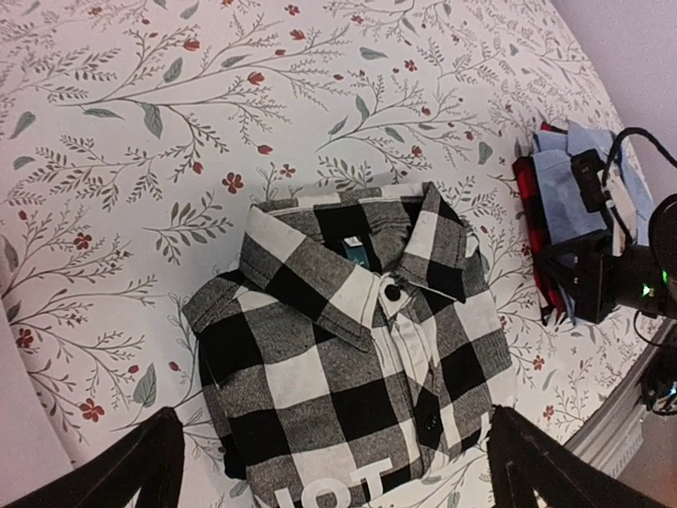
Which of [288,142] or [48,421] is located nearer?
[48,421]

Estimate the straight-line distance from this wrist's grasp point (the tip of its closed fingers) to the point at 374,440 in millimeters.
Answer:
148

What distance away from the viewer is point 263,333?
20.8cm

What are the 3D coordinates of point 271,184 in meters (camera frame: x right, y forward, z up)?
(-0.051, 0.281, 0.051)

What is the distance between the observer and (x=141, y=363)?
224 millimetres

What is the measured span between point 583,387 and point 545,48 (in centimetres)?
52.7

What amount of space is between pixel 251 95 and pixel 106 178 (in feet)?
0.464

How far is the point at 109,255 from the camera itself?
0.232 metres

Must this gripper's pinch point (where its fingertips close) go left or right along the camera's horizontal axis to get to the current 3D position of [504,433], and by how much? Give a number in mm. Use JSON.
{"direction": "right", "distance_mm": 46}

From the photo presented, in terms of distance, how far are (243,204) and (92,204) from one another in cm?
12.2

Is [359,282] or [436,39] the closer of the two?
[359,282]

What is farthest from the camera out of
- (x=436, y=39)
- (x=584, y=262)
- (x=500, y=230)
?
(x=436, y=39)

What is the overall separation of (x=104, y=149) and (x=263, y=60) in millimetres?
165

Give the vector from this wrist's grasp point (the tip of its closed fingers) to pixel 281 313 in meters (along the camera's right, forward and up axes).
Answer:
(-0.033, 0.121, 0.013)

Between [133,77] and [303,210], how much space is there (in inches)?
7.93

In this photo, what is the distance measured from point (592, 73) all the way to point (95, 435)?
2.920 ft

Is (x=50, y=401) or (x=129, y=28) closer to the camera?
(x=50, y=401)

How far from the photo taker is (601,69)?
0.539m

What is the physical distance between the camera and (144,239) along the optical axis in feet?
0.795

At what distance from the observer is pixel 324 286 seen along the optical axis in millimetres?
224

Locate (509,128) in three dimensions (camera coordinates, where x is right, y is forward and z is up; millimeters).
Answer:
(210, 385, 146)

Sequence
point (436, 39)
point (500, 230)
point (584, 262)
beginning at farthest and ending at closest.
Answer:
point (436, 39) → point (500, 230) → point (584, 262)

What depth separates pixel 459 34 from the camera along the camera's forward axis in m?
0.399

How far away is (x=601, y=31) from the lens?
511 millimetres

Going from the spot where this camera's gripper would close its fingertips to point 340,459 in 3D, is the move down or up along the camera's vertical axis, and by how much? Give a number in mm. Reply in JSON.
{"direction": "down", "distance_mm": 87}

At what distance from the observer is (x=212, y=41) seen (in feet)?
0.954

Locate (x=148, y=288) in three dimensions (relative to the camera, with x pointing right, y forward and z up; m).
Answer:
(-0.135, 0.237, -0.028)
